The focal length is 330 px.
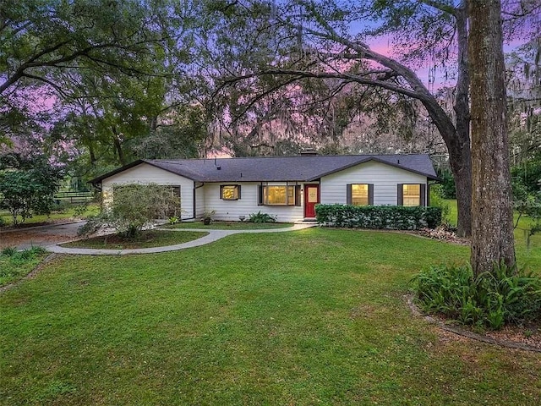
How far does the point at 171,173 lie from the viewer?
1545 cm

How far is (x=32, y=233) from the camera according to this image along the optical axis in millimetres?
12805

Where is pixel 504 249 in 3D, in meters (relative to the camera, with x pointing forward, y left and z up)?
(4.55, -3.22, -0.63)

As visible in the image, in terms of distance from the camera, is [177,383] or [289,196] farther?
[289,196]

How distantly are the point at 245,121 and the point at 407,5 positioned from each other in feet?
18.3

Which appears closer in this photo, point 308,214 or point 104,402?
point 104,402

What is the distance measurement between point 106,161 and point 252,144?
11.3 m

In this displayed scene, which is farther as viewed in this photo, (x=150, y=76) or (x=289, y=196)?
(x=289, y=196)

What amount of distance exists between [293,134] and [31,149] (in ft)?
42.1

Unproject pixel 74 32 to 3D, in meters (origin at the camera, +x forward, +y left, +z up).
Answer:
(9.28, 5.49, 4.78)

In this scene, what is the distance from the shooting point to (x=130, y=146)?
22812 millimetres

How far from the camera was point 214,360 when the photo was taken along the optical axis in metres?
3.33

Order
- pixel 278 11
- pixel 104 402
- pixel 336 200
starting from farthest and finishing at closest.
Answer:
pixel 336 200, pixel 278 11, pixel 104 402

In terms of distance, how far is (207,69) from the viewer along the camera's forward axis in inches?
380

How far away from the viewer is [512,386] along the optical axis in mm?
2846

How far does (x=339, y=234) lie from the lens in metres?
11.1

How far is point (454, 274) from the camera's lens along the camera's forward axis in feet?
16.2

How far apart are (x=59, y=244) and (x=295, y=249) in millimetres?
7010

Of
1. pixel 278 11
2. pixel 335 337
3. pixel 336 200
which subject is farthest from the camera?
pixel 336 200

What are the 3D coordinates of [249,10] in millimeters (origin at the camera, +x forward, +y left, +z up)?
(8312, 520, 4833)

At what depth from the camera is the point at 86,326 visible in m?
4.14

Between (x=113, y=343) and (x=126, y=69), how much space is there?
32.1ft

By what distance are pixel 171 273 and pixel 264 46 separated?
6.36 metres
